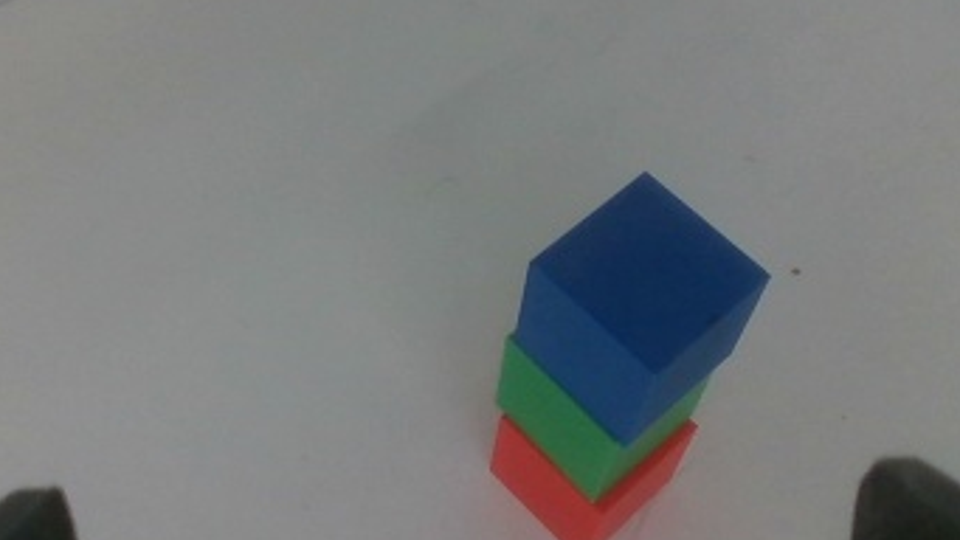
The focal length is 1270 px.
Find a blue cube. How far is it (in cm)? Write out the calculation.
Location: (640, 288)
Opposite edges: (556, 381), (711, 226)
Size in pixels = √((711 - 556)² + (381 - 226)²) = 219 px
Actual size ≈ 6.8 cm
Distance from the camera = focal length · actual size / size in pixels = 1270 · 6.8 / 219 = 39.4 cm
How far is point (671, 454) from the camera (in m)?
0.447
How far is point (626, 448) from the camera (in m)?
0.402
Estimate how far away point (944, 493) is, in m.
0.107
